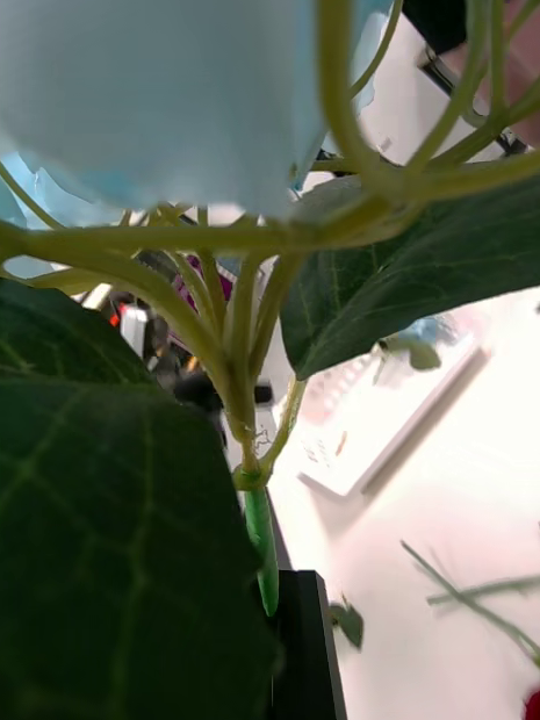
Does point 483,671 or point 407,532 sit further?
point 407,532

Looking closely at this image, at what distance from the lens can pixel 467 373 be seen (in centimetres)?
70.5

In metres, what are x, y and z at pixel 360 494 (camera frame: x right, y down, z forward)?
(0.152, 0.225, 0.769)

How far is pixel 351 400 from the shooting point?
94.0 cm

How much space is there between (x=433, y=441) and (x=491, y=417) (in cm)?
9.9

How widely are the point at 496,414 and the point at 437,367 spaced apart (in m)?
0.154

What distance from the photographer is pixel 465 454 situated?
0.621 meters

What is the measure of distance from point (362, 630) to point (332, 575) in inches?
4.51

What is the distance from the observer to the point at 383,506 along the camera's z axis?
0.704 meters

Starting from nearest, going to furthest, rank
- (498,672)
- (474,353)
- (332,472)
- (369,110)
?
(498,672) → (474,353) → (332,472) → (369,110)

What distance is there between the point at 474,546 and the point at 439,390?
23.7 centimetres

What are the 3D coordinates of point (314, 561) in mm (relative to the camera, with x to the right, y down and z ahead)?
(75, 344, 778)

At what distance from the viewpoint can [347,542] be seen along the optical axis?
2.397 ft

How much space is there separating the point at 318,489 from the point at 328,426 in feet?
0.753

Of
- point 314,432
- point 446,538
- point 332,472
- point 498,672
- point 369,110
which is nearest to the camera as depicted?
point 498,672

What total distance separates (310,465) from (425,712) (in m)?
0.375

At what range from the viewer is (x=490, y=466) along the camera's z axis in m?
0.578

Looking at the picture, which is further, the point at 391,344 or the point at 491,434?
the point at 391,344

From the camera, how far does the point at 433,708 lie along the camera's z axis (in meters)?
0.475

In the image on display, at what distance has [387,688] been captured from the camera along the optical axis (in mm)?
532

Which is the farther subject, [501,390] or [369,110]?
[369,110]

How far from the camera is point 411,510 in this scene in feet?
2.134

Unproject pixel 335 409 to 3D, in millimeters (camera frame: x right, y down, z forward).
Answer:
(138, 105, 972)
